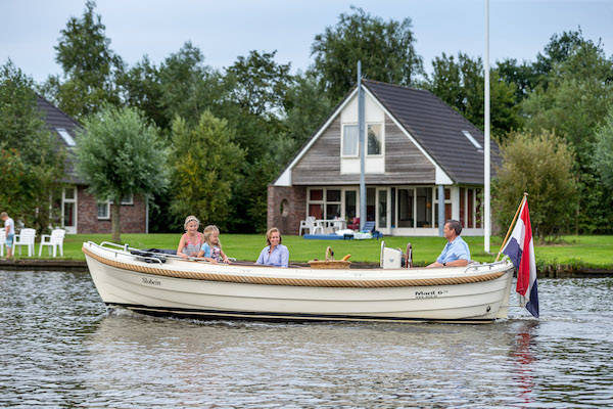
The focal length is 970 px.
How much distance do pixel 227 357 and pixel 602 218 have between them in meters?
39.5

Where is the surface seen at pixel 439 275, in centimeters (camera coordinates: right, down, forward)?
(213, 113, 1552)

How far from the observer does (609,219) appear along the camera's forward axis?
161ft

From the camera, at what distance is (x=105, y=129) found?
36.0 m

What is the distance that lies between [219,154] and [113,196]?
13388mm

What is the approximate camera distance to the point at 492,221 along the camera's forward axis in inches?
1471

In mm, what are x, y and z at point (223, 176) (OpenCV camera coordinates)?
(-4270, -1441, 49906)

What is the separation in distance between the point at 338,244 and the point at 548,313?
17893mm

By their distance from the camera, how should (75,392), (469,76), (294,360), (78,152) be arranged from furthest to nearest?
(469,76)
(78,152)
(294,360)
(75,392)

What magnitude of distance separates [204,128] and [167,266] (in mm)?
33860

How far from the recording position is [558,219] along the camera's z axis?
33.8m

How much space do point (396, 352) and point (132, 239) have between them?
26.2m

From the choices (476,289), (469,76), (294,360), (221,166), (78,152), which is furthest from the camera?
(469,76)

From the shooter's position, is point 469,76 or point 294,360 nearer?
point 294,360

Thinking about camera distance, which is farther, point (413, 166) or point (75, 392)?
point (413, 166)

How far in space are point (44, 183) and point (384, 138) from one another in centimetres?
1474

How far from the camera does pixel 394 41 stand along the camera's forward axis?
64.4 meters

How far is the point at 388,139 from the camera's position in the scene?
42562mm

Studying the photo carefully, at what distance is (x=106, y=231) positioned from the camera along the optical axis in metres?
46.8

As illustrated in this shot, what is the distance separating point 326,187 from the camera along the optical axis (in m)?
46.2

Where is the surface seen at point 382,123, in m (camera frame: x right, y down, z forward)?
(3.34, -3.57, 42.75)

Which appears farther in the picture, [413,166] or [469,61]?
[469,61]

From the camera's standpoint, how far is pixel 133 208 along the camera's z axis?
4831 centimetres
